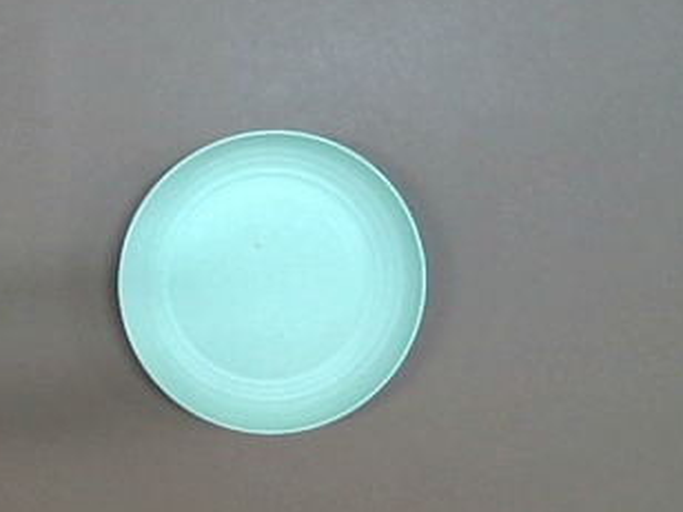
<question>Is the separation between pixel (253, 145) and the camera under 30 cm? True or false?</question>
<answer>false</answer>
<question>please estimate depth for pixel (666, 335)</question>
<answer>69.9 cm</answer>
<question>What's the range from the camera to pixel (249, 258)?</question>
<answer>63.5 cm</answer>
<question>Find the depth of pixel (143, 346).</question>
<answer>61.6 cm</answer>
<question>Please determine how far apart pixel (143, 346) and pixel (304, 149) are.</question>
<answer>18.6 cm</answer>
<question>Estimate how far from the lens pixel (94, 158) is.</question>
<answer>61.4 cm</answer>
